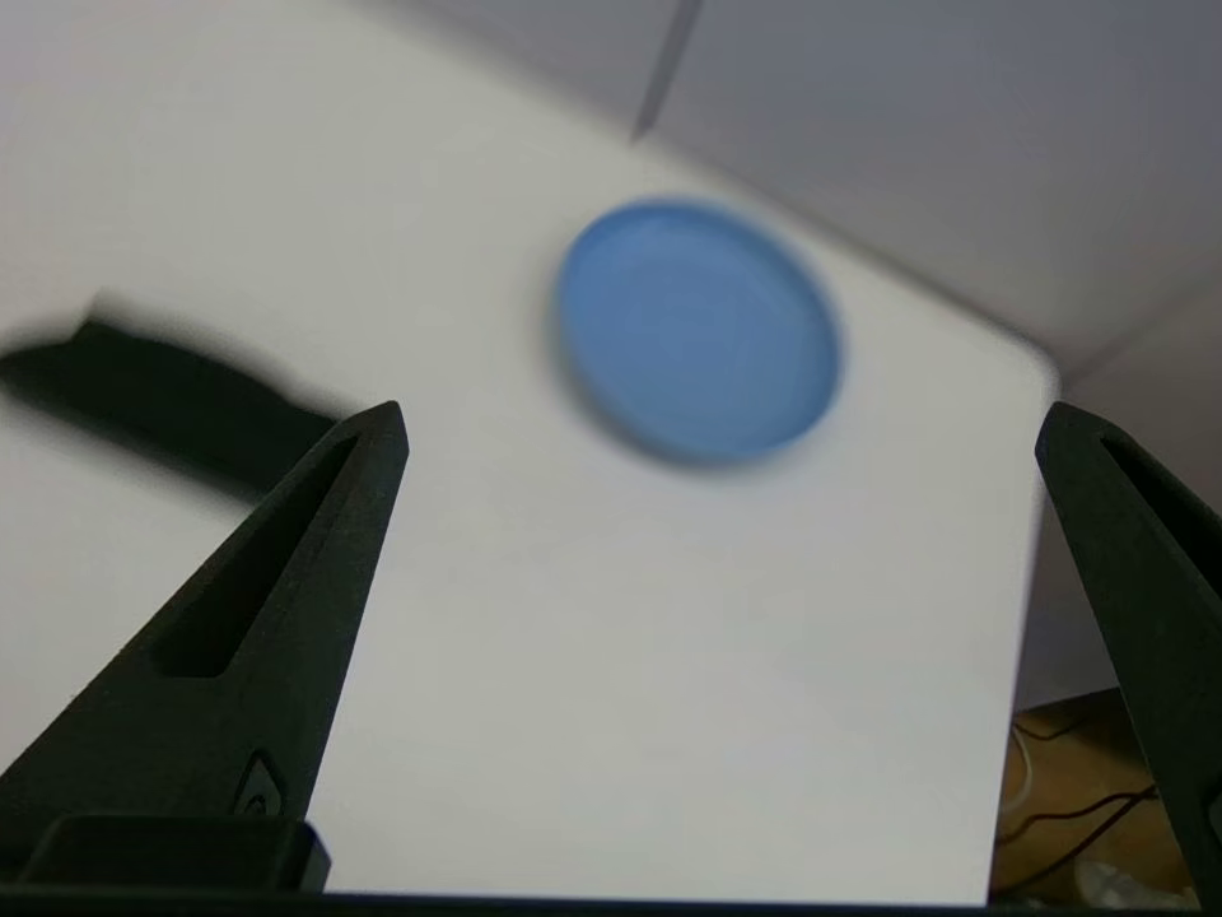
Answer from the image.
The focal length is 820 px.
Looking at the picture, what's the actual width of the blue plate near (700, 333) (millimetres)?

~199mm

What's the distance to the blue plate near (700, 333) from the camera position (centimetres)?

~56cm

